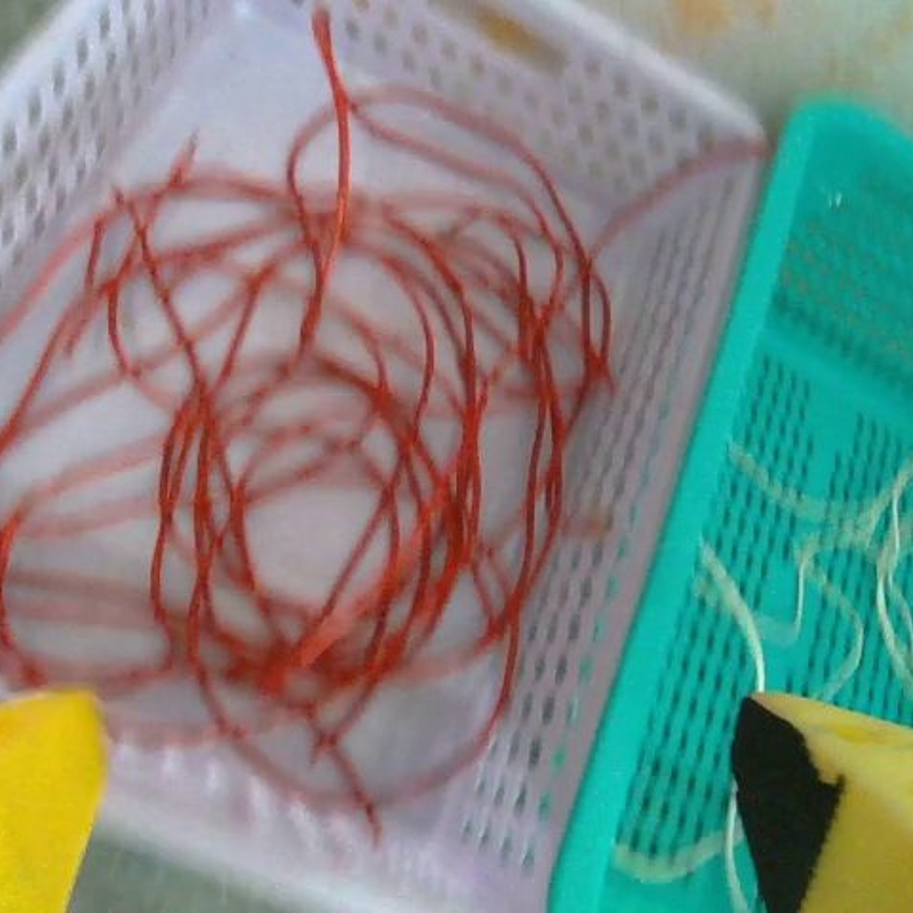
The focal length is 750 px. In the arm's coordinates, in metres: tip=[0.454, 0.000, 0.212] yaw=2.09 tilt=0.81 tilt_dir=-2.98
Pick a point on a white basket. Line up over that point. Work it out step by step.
White basket: at (111, 90)
Where the gripper would land: (235, 703)
Error right in the image ≈ -0.062 m
Error up in the image ≈ 0.220 m
Image right, in the arm's axes = (cos(yaw), sin(yaw)) = (cos(2.09), sin(2.09)) = (-0.496, 0.868)
Image up, in the arm's axes = (-sin(yaw), cos(yaw)) = (-0.868, -0.496)
Move = error right × image right + error up × image up = -0.062 × (-0.496, 0.868) + 0.220 × (-0.868, -0.496) = (-0.160, -0.163) m
Goal = tip + move = (0.454, 0.000) + (-0.160, -0.163) = (0.294, -0.163) m
Distance to move = √((-0.160)² + (-0.163)²) = 0.228 m
Lined up before moving (within 0.02 m)? 0.228 ≥ 0.02, so no
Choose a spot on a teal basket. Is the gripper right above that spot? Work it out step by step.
Teal basket: at (872, 347)
Where the gripper would land: (235, 703)
Error right in the image ≈ 0.310 m
Error up in the image ≈ 0.170 m
Image right, in the arm's axes = (cos(yaw), sin(yaw)) = (cos(2.09), sin(2.09)) = (-0.496, 0.868)
Image up, in the arm's axes = (-sin(yaw), cos(yaw)) = (-0.868, -0.496)
Move = error right × image right + error up × image up = 0.310 × (-0.496, 0.868) + 0.170 × (-0.868, -0.496) = (-0.301, 0.185) m
Goal = tip + move = (0.454, 0.000) + (-0.301, 0.185) = (0.153, 0.185) m
Distance to move = √((-0.301)² + 0.185²) = 0.353 m
Lined up (within 0.02 m)? 0.353 ≥ 0.02, so no
